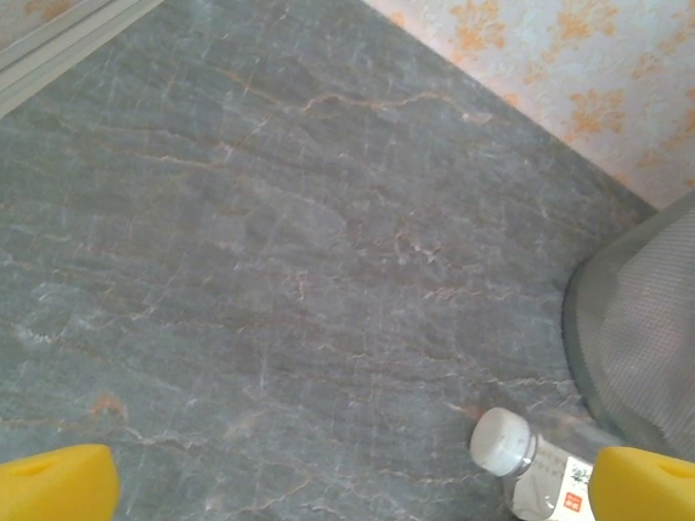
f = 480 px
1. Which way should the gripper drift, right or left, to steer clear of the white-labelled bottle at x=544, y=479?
left
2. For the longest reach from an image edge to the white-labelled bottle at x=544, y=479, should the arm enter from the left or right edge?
left
